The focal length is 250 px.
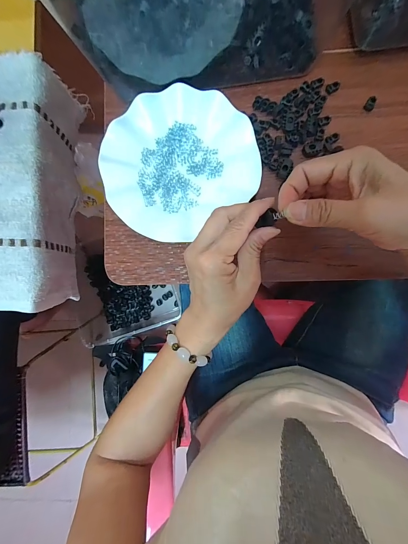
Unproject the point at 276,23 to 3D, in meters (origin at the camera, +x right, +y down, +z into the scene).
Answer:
(0.085, -0.292, 0.293)

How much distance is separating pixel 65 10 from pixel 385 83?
0.35 m

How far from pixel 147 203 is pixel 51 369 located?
107.4 cm

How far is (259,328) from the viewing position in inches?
17.91

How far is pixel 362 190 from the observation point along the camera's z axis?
0.19 meters

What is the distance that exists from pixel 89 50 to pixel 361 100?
0.31 meters

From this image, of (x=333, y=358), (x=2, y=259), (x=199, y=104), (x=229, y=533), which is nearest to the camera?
(x=229, y=533)

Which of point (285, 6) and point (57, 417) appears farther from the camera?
point (57, 417)

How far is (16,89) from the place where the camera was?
360 mm

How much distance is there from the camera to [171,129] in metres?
0.31

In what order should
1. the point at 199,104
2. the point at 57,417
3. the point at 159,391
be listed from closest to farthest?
the point at 159,391, the point at 199,104, the point at 57,417

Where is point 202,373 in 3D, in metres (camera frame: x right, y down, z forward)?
(-0.003, 0.170, 0.417)

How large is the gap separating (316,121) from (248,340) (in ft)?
1.09

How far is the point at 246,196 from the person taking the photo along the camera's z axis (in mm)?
293

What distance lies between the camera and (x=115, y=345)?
0.67 m

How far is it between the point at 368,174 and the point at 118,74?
0.940ft

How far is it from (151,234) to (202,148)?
125 mm

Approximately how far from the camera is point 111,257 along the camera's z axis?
12.62 inches

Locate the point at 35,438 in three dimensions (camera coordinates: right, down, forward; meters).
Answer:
(-0.484, 0.478, 0.713)

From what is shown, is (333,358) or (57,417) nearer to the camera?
(333,358)

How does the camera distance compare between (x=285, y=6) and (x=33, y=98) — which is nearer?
(x=285, y=6)

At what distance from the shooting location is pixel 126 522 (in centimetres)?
23.2

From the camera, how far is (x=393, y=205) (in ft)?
0.56
